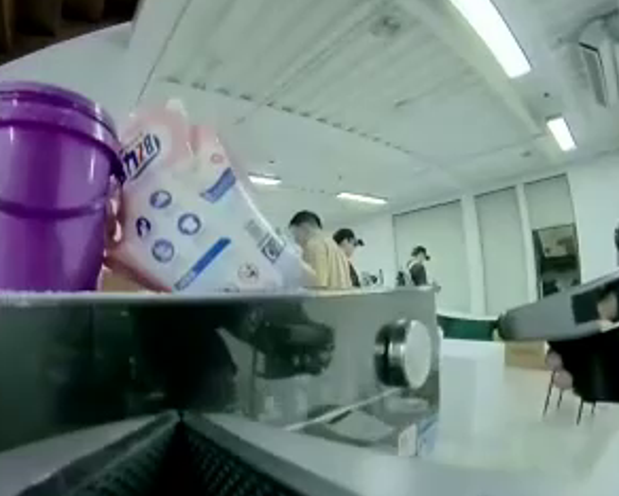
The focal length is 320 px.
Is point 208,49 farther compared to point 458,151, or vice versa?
point 458,151

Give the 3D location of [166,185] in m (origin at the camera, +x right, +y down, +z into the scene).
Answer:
(-0.131, -0.061, 0.279)

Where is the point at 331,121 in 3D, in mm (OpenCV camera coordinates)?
(295, -1378, 3595)

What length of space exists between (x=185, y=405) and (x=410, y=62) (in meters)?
3.148

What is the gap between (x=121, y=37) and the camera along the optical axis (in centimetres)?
153.2

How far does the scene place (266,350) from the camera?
0.209 m

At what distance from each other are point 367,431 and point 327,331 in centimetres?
10.4

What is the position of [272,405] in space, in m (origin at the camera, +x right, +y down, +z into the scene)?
(-0.019, 0.105, 0.205)

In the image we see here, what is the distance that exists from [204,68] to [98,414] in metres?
2.796

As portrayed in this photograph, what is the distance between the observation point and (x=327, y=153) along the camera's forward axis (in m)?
4.373

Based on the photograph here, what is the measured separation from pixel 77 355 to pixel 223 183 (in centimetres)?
22.4

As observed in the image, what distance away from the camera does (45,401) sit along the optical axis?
11.4 cm

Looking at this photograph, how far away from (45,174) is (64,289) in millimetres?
92

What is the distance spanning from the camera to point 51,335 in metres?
0.122

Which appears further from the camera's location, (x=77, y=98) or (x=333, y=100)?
(x=333, y=100)

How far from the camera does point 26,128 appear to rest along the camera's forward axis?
0.539 ft

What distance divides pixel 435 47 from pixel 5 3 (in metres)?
2.894

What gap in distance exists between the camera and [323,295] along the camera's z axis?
0.257m

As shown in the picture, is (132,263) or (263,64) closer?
(132,263)

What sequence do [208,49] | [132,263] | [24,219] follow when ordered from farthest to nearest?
[208,49] > [132,263] > [24,219]

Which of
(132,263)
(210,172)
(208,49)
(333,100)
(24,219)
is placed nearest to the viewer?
(24,219)

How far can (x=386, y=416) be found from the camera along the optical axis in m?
0.295

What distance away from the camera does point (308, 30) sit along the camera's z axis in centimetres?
216.6
